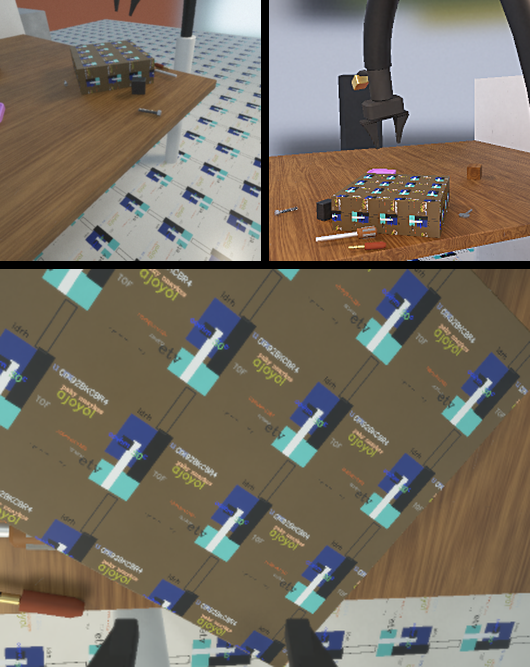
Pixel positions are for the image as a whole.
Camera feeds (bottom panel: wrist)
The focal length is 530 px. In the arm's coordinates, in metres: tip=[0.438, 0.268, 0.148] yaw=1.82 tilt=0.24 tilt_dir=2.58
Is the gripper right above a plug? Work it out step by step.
Plug: at (35, 603)
Going straight down, the gripper lands at: (173, 493)
Error right in the image ≈ -0.082 m
Error up in the image ≈ -0.095 m
Image right, in the arm's axes = (cos(yaw), sin(yaw)) = (cos(1.82), sin(1.82)) = (-0.247, 0.969)
Image up, in the arm's axes = (-sin(yaw), cos(yaw)) = (-0.969, -0.247)
Move = error right × image right + error up × image up = -0.082 × (-0.247, 0.969) + (-0.095) × (-0.969, -0.247) = (0.112, -0.056) m
New position = tip + move = (0.438, 0.268) + (0.112, -0.056) = (0.550, 0.212) m
Length of the move = √(0.112² + (-0.056)²) = 0.125 m
Lined up (within 0.02 m)? 0.125 ≥ 0.02, so no
